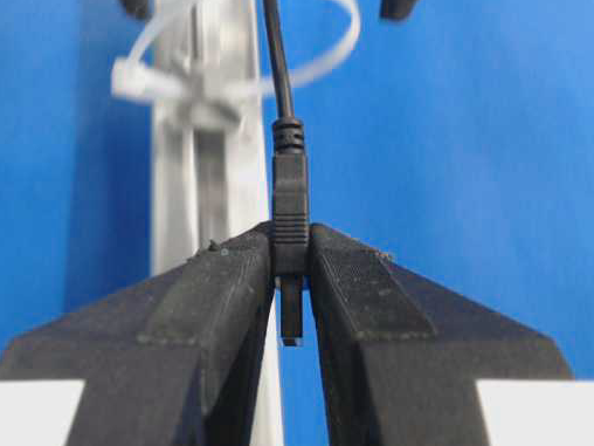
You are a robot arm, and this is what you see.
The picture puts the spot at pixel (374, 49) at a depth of 25 cm.
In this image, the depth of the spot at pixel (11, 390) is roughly 7 cm.
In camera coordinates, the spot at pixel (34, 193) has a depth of 21 cm.
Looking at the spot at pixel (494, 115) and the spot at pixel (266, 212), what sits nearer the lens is the spot at pixel (266, 212).
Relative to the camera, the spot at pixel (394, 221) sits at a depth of 23 cm.
